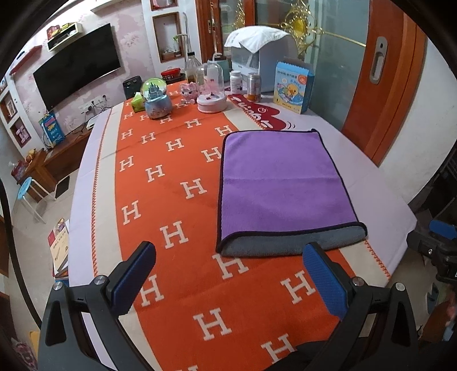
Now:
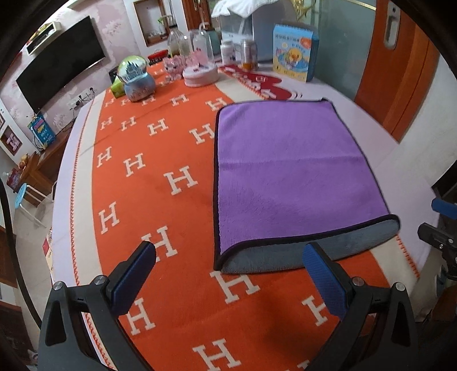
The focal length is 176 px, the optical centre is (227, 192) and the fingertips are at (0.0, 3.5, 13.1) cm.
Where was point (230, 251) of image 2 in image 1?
[228, 238]
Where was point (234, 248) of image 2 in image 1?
[231, 237]
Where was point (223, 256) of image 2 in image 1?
[222, 242]
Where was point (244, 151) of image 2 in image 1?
[243, 171]
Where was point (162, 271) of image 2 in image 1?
[174, 253]
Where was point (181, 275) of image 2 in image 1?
[189, 257]
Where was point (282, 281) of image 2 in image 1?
[265, 265]
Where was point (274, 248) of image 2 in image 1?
[260, 239]
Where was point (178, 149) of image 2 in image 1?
[192, 164]
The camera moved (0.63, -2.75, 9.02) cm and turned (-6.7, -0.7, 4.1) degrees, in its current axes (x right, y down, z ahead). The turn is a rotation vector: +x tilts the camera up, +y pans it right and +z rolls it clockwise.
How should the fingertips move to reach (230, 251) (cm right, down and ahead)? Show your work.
Same point in image 1: (228, 238)
Lens distortion: small
With the camera's turn undone = (228, 238) rotated by (6.7, 0.7, -4.1) degrees = (233, 216)
Shift in y = 216 - 251 = -35 px
Pixels from centre = 216 - 192 = 24 px
Depth = (focal length × move down - pixels from centre × move ahead) / shift = (176 × (-2.75) - 24 × 9.02) / (-35) = (-484 - 216.48) / (-35) = -700.48 / (-35) = 20.0 cm
Right of the camera ≈ 0.4 cm
Down from the camera ≈ 7.0 cm
From the fingertips = (right, down, depth) - fingertips = (0.4, 7.0, 20.0) - (0.0, 3.5, 13.1) = (0.4, 3.5, 6.9) cm
Between the fingers? no
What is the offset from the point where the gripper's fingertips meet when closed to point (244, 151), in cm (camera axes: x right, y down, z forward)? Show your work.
Same point in image 1: (243, 171)
Lens distortion: small
With the camera's turn undone = (243, 171) rotated by (6.7, 0.7, -4.1) degrees = (243, 149)
Shift in y = 149 - 151 = -2 px, too small to triangulate
Estimated depth ≈ 29.1 cm
Right of the camera ≈ 2.9 cm
Down from the camera ≈ -6.9 cm
From the fingertips = (right, down, depth) - fingertips = (2.9, -6.9, 29.1) - (0.0, 3.5, 13.1) = (2.9, -10.4, 16.0) cm
Between the fingers? no
